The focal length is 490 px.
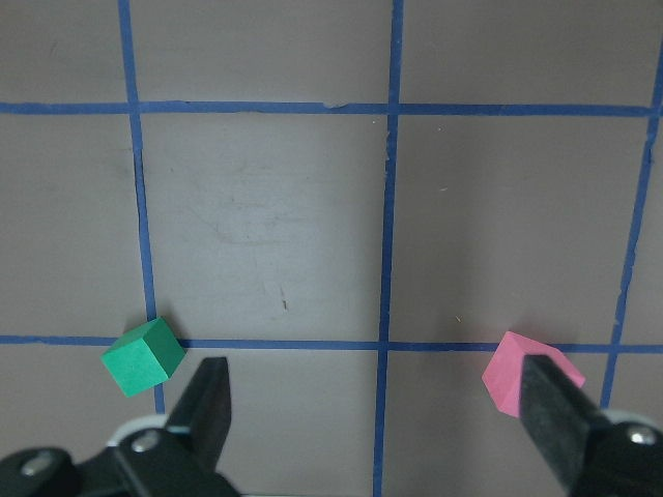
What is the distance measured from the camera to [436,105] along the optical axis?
442mm

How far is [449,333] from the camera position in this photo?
50.0 cm

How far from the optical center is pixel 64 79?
0.440m

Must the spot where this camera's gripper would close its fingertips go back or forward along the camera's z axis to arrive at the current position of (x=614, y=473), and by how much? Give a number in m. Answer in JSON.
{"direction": "back", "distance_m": 0.076}

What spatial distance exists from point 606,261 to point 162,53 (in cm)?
46.5

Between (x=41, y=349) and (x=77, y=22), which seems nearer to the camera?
(x=77, y=22)

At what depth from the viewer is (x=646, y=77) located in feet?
1.422

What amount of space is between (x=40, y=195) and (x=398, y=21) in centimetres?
37.3

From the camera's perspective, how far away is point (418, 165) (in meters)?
0.456

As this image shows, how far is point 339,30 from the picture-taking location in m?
0.427

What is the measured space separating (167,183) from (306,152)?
0.448 ft

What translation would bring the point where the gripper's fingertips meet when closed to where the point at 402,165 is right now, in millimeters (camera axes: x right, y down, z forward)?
(48, -116, 297)

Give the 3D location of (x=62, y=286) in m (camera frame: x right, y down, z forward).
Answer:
(-0.281, 0.040, 0.491)

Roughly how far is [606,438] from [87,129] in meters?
0.479

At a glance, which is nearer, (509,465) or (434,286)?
(434,286)

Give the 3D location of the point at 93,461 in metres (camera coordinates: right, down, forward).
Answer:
(-0.052, 0.045, 0.102)

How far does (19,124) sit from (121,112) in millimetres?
99

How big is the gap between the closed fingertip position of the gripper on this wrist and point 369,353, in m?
0.356

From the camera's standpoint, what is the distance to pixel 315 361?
51.0cm

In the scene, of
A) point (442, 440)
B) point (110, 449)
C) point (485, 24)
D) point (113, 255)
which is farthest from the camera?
point (442, 440)

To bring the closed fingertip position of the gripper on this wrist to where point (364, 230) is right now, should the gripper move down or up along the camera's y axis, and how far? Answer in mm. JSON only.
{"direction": "up", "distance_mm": 55}

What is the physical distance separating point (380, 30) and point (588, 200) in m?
0.252

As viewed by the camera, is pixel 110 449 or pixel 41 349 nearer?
pixel 110 449

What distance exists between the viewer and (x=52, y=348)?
509 mm

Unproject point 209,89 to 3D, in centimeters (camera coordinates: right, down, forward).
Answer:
(-11.8, -14.4, 44.1)

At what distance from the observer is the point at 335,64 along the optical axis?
17.09 inches

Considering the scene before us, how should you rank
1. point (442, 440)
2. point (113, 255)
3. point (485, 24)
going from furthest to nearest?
point (442, 440)
point (113, 255)
point (485, 24)
